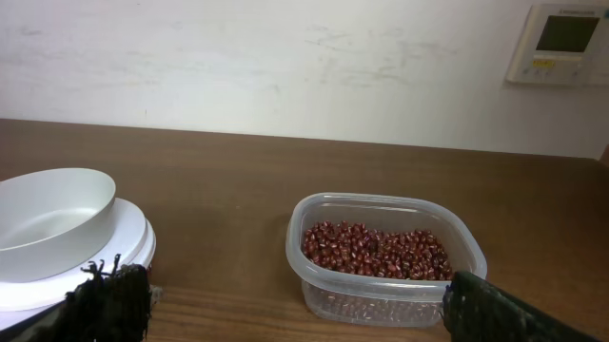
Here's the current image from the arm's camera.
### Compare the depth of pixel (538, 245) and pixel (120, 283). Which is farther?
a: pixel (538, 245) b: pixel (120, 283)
a: pixel (538, 245)

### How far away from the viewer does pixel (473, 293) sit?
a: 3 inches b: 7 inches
a: 3 inches

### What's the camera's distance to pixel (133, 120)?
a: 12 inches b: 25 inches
b: 25 inches

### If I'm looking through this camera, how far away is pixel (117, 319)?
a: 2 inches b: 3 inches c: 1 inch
b: 3 inches

